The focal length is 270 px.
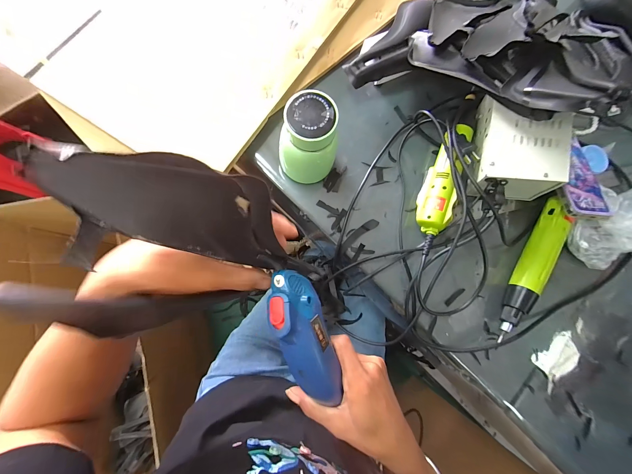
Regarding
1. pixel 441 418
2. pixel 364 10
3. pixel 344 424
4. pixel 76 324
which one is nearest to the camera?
pixel 76 324

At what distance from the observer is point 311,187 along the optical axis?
1.367ft

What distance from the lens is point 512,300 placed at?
399mm

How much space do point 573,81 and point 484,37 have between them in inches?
4.94

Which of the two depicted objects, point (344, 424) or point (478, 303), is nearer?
point (344, 424)

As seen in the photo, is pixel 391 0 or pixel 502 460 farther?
pixel 502 460

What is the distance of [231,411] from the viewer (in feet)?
1.207

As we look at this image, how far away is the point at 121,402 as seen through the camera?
2.827ft

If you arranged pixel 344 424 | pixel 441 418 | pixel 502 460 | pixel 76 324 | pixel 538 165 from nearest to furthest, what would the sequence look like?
pixel 76 324, pixel 344 424, pixel 538 165, pixel 502 460, pixel 441 418

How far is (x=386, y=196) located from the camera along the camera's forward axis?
1.399 feet

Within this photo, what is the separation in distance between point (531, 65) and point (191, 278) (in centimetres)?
48.3

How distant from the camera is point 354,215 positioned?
0.417 m

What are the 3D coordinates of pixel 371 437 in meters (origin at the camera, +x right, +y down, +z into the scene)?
(0.047, 0.173, 0.231)

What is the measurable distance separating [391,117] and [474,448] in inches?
31.68

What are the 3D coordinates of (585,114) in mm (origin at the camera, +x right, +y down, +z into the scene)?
(480, -218, 478)

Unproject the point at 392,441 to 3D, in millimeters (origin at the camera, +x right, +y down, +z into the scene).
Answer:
(67, 179, 235)

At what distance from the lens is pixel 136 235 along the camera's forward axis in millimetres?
151

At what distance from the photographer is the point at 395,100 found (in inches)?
17.95

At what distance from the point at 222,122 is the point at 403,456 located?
464 mm

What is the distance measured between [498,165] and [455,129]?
8.3cm

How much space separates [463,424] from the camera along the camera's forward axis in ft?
2.272

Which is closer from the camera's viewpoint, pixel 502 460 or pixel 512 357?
pixel 512 357

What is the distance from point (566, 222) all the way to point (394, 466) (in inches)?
15.89
